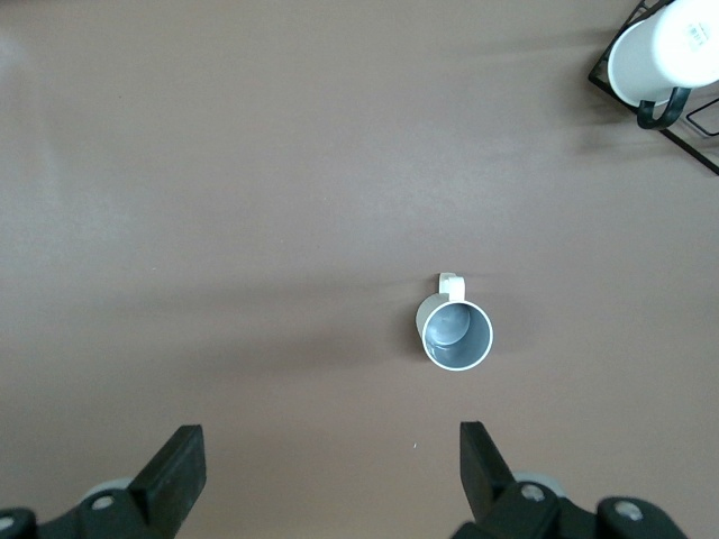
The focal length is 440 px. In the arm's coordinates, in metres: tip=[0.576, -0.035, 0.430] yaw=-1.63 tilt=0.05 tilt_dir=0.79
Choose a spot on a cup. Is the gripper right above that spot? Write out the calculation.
Cup: at (455, 330)
Spot straight below the gripper: (363, 288)
Offset right in the picture ≈ 0.124 m
Offset up in the picture ≈ -0.058 m
Picture right, in the arm's axes = (cos(yaw), sin(yaw)) = (cos(-1.63), sin(-1.63)) = (-0.059, -0.998)
Picture up, in the arm's axes = (-sin(yaw), cos(yaw)) = (0.998, -0.059)
Move = offset right × picture right + offset up × picture up = 0.124 × (-0.059, -0.998) + (-0.058) × (0.998, -0.059) = (-0.065, -0.120) m
Goal = tip + move = (0.576, -0.035) + (-0.065, -0.120) = (0.511, -0.155) m
Length of the move = √((-0.065)² + (-0.120)²) = 0.136 m
Lined up (within 0.02 m)? 0.136 ≥ 0.02, so no
